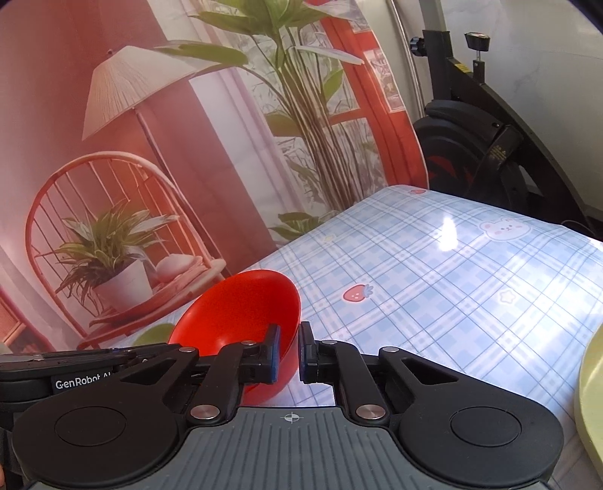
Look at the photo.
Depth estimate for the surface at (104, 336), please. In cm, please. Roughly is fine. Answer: 57
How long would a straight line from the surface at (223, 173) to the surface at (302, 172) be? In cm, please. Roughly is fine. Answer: 16
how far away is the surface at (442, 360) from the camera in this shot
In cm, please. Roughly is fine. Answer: 18
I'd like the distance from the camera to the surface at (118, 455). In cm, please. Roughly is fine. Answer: 4
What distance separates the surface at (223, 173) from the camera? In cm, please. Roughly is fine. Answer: 50
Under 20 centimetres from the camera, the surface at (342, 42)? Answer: No.
